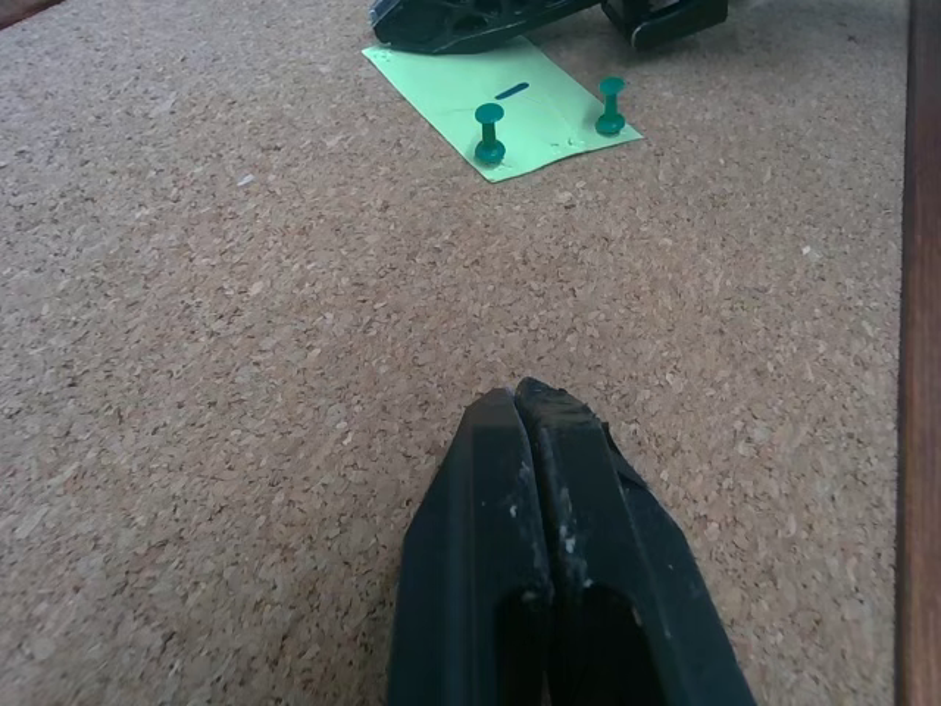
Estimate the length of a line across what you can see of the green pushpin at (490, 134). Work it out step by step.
Actual span ≈ 1.4 cm
Opposite edges: (490, 103), (490, 163)
Span in the image = 163 - 103 = 60 px
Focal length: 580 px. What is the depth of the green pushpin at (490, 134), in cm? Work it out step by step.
Depth = focal length × actual span / span in the image = 580 × 1.4 / 60 = 13.5 cm
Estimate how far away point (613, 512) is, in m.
0.06
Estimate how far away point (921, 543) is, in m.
0.09
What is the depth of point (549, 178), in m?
0.15
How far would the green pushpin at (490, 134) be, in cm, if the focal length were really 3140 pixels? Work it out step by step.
Depth = focal length × actual span / span in the image = 3140 × 1.4 / 60 = 73.3 cm
